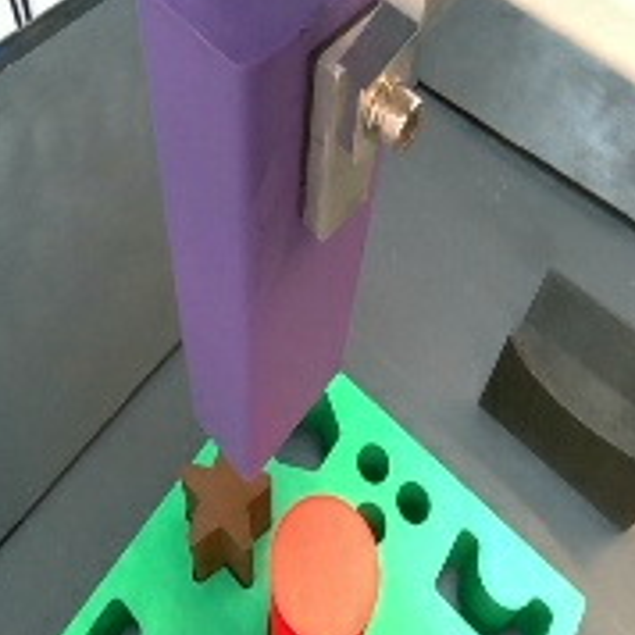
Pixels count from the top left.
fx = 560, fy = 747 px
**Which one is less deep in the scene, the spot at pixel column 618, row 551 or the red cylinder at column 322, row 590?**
the red cylinder at column 322, row 590

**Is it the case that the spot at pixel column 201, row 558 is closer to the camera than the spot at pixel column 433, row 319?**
yes

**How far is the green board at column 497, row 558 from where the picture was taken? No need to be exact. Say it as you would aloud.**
thirty-seven centimetres

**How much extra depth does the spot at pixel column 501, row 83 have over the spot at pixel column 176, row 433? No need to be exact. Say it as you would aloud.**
seventeen centimetres

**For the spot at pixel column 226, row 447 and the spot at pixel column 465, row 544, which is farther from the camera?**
the spot at pixel column 465, row 544

